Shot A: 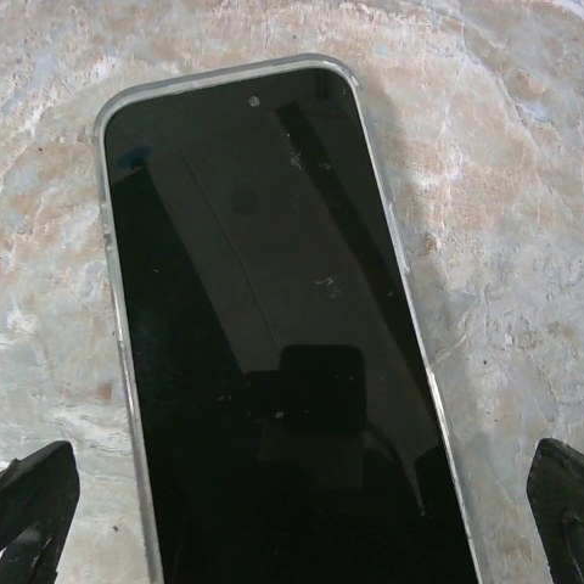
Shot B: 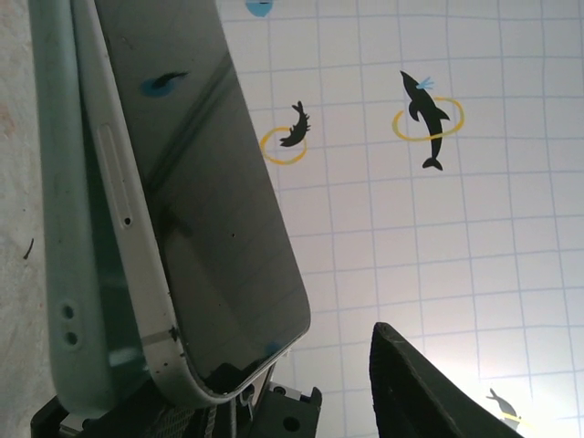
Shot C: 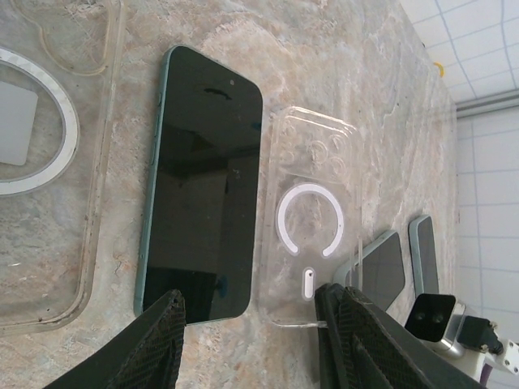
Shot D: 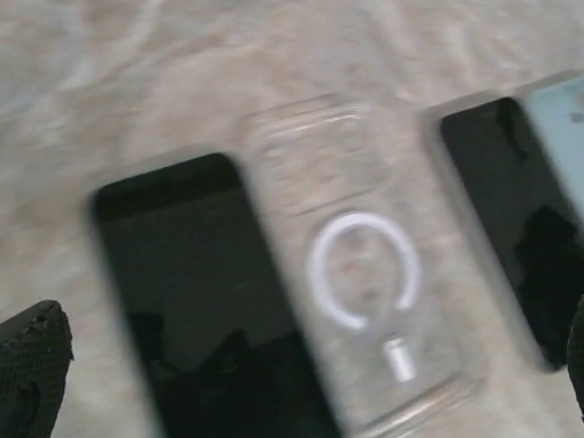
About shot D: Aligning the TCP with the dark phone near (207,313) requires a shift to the left.
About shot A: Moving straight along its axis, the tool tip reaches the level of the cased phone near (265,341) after 2.9 cm.
